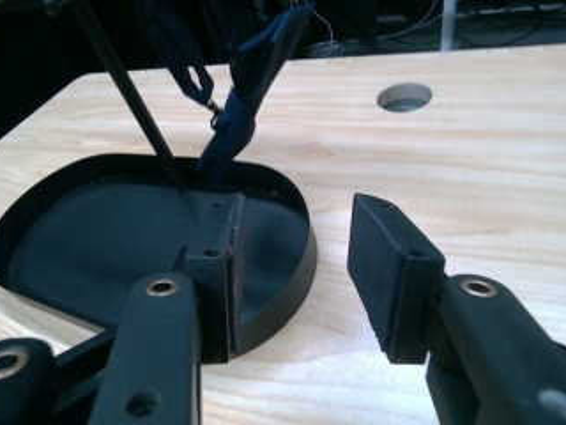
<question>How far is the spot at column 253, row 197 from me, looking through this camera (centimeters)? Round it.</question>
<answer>around 32 cm</answer>
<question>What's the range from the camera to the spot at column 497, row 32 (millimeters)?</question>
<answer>around 1674 mm</answer>
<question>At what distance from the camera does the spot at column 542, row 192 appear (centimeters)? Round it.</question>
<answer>around 26 cm</answer>
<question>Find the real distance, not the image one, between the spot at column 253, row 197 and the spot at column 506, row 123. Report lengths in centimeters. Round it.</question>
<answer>around 21 cm</answer>
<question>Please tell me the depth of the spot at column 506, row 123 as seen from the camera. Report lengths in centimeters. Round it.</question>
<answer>around 31 cm</answer>
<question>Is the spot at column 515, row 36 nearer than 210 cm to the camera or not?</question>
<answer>yep</answer>
